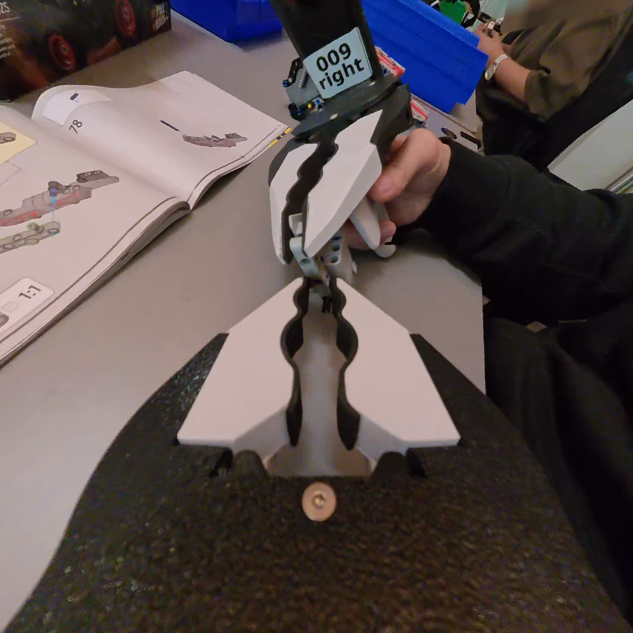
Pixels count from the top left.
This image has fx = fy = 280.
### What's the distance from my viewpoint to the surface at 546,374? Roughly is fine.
Approx. 9 inches

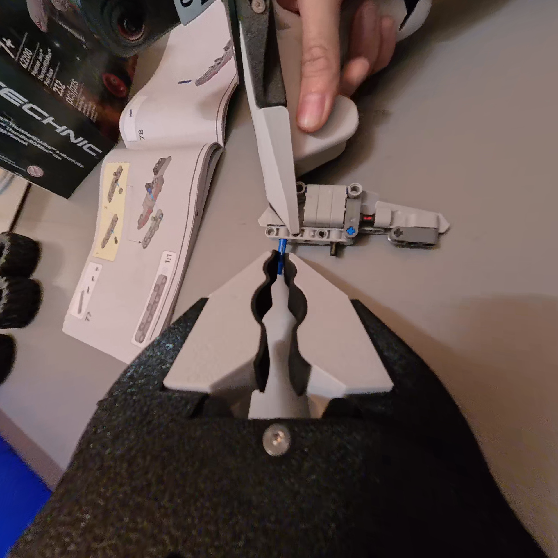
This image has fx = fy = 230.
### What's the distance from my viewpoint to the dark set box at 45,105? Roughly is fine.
Approx. 8 inches

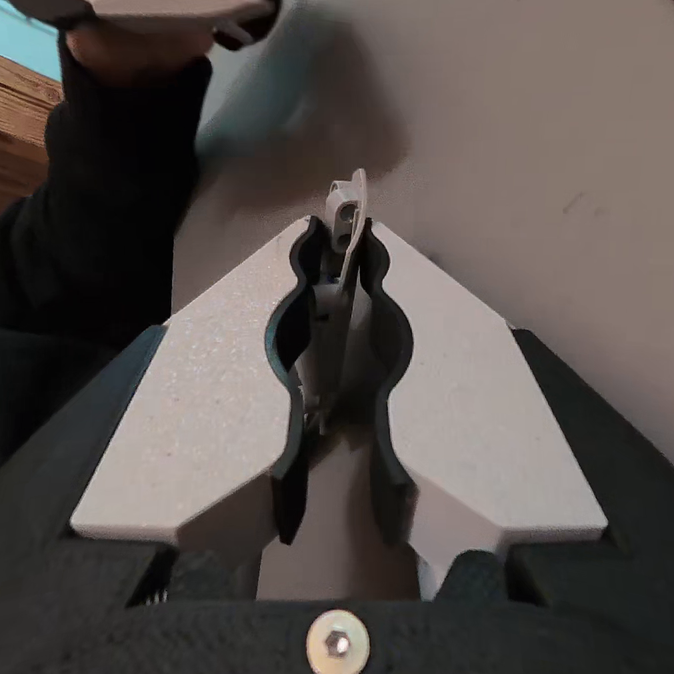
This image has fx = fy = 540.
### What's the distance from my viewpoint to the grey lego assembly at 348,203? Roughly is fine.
Approx. 5 inches

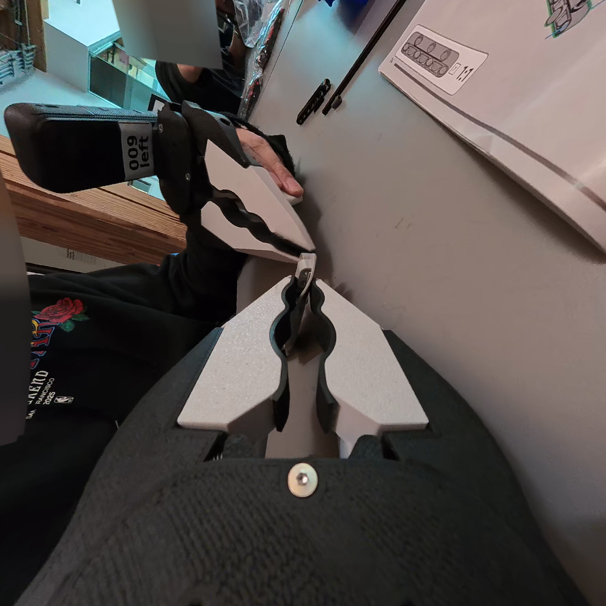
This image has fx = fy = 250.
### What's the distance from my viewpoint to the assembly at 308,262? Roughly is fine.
Approx. 5 inches

